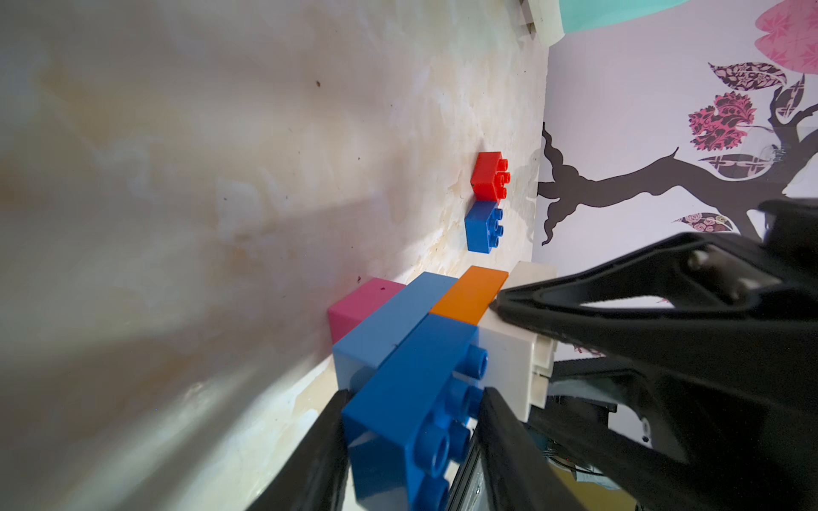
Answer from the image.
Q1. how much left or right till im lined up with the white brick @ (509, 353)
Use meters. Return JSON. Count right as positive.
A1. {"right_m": 0.03}

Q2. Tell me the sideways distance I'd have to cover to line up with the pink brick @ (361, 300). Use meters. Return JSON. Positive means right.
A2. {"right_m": -0.02}

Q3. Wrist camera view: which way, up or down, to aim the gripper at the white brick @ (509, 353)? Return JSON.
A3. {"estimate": "up"}

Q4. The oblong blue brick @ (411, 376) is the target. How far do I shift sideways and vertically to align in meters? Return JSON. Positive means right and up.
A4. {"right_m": 0.00, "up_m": 0.02}

